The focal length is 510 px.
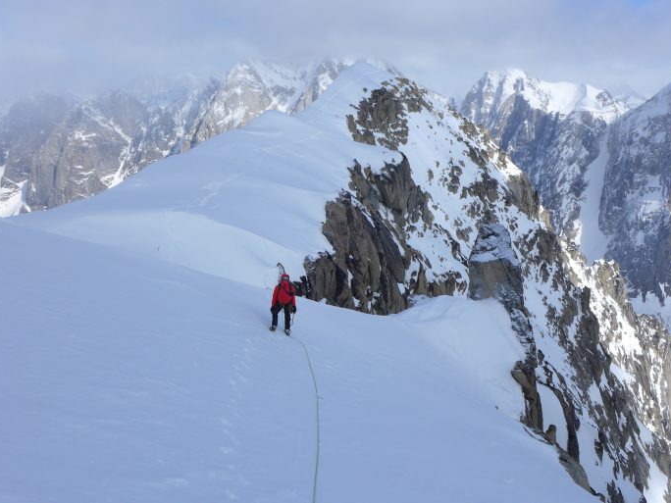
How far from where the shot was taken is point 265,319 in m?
13.1

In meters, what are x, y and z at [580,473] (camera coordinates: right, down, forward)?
(6.88, 6.23, 14.59)

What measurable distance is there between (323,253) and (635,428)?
74.0 meters

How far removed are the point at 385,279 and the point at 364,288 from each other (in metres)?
3.87

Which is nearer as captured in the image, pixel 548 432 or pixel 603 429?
pixel 548 432

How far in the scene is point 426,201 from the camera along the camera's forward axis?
64.8m

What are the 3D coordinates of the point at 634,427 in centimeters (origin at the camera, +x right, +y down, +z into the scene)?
(4495, 2656, 7829)

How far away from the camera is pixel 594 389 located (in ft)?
236

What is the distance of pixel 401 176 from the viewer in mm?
55707

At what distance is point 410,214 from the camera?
58.5m

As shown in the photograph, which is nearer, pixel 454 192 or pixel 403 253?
pixel 403 253

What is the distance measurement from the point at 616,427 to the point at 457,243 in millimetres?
32446

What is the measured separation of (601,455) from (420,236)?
89.6ft

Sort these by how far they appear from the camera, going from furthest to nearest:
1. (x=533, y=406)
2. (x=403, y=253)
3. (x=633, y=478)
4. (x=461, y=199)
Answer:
1. (x=461, y=199)
2. (x=633, y=478)
3. (x=403, y=253)
4. (x=533, y=406)

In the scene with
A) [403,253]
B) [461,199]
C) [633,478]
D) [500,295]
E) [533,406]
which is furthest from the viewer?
[461,199]

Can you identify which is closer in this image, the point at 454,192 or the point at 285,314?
the point at 285,314

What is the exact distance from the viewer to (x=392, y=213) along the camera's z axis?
175ft

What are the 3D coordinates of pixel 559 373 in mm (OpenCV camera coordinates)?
(26477, 14354, 61243)

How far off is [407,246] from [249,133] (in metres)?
17.5

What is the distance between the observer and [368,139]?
64.3 metres

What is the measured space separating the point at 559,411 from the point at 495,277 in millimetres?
10382

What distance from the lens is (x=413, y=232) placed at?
5762 cm

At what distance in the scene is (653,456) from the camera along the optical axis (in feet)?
263
